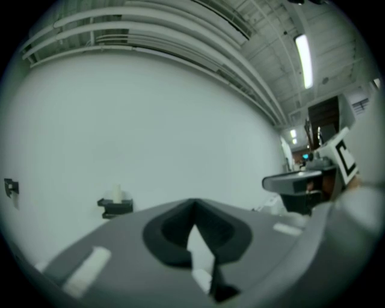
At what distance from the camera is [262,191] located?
1163mm

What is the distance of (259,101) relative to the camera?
1.585 metres

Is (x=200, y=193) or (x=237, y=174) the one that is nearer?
(x=200, y=193)

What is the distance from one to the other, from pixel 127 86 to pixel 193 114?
0.599 metres

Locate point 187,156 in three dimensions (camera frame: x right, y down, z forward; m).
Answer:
(-0.049, 0.014, 0.647)

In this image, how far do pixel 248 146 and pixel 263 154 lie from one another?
22.93 inches

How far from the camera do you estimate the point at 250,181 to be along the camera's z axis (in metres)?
1.001

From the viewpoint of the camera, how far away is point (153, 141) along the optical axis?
0.548 metres

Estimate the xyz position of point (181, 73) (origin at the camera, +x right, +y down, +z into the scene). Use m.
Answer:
(-0.133, -0.932, 0.830)

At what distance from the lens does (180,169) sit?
603mm

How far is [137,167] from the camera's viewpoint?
0.471m

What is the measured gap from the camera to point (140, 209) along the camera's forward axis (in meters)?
0.426

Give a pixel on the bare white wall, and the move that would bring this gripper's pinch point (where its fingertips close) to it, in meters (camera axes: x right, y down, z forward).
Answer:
[150,119], offset (-0.301, -0.287, 0.454)

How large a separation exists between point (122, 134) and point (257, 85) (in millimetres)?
2048

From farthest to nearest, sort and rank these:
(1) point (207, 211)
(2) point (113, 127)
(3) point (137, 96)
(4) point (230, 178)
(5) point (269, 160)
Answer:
(5) point (269, 160) > (4) point (230, 178) > (3) point (137, 96) > (2) point (113, 127) > (1) point (207, 211)

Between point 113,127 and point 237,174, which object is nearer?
point 113,127

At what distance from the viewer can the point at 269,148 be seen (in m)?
1.679

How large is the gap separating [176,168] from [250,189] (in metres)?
0.976
